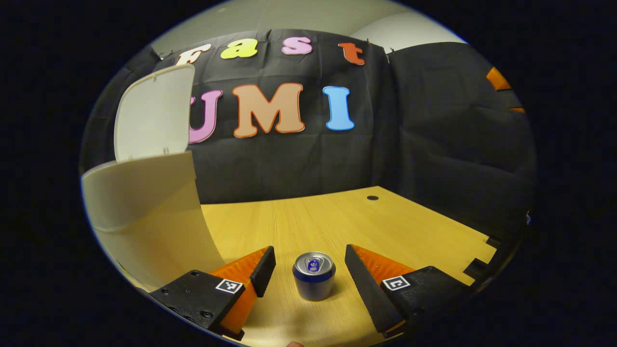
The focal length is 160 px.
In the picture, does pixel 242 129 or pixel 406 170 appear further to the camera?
pixel 406 170

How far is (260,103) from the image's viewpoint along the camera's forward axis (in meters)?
0.629

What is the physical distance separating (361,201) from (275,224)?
357mm

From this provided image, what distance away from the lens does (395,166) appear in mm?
822

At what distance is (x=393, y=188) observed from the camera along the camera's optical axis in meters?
0.853

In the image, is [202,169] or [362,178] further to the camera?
[362,178]

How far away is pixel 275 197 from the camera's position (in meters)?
0.732

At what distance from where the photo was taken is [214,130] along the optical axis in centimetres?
59.0

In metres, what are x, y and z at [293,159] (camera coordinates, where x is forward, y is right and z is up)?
(0.717, -0.065, 0.082)

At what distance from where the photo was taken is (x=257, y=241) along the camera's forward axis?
1.168ft

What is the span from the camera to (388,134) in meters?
0.776

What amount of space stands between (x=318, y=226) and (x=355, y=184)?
0.448 m

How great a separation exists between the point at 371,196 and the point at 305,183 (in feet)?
1.065

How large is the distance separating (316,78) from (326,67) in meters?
0.116

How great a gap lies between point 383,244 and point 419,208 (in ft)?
0.981

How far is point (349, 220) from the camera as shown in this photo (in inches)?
17.97

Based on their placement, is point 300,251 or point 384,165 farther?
point 384,165

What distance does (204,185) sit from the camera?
0.615 meters

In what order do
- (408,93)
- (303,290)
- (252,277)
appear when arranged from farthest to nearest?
(408,93)
(303,290)
(252,277)

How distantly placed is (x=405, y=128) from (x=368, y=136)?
0.281m

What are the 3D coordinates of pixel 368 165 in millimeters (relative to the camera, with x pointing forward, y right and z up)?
(790, 331, 59)

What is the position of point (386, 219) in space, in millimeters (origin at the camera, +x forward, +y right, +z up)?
(442, 264, -167)

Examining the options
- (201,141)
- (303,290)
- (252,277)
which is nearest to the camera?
(252,277)
